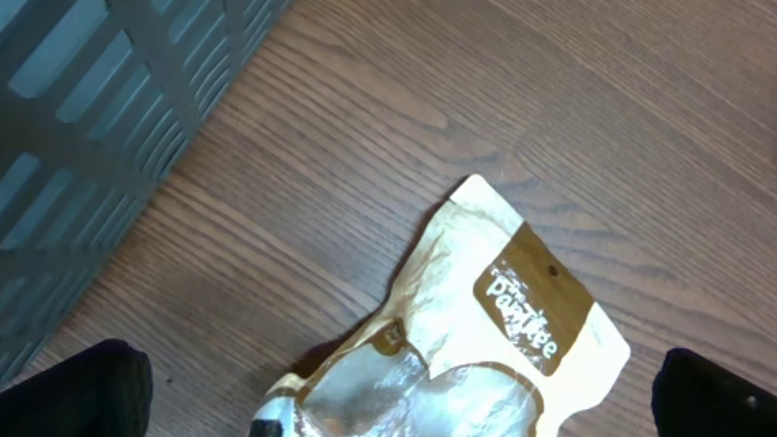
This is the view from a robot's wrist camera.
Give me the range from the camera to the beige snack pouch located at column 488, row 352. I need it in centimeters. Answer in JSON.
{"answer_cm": 29.4}
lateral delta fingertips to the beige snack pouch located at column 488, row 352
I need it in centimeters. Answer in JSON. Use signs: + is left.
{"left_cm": -5.0}
